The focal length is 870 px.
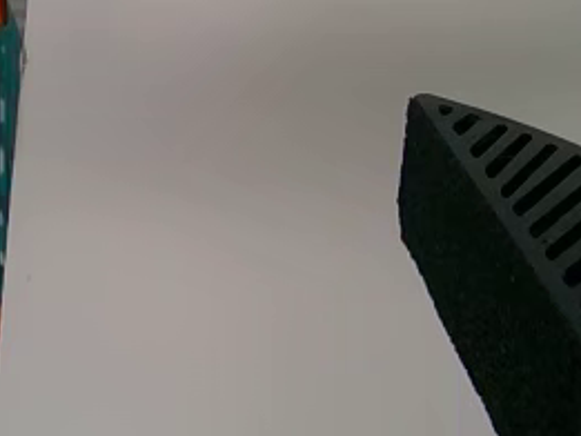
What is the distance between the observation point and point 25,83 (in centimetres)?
31.6

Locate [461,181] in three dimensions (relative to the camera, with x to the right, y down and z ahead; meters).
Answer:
(0.020, -0.005, 0.109)

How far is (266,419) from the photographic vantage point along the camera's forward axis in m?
0.277

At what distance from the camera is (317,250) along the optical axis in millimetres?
294

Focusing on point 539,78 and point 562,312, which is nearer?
point 562,312

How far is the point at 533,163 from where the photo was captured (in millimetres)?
106

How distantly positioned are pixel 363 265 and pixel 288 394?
4.8 cm

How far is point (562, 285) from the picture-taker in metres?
0.091

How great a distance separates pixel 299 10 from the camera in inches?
12.74

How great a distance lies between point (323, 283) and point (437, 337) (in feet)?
0.126

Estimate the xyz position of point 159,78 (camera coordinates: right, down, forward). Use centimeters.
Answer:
(-4.9, -5.1, 31.6)

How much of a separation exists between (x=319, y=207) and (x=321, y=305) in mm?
33

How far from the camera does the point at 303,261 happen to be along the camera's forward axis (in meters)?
0.293

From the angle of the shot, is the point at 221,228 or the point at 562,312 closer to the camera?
the point at 562,312

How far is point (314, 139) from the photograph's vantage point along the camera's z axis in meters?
0.307

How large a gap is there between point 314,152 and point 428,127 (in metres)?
0.188

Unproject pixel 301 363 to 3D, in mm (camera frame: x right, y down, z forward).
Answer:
(3, 45, 282)

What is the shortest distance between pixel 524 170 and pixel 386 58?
216mm

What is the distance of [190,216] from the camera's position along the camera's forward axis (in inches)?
11.76

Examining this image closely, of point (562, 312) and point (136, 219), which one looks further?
point (136, 219)

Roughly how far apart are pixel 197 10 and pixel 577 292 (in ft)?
0.847
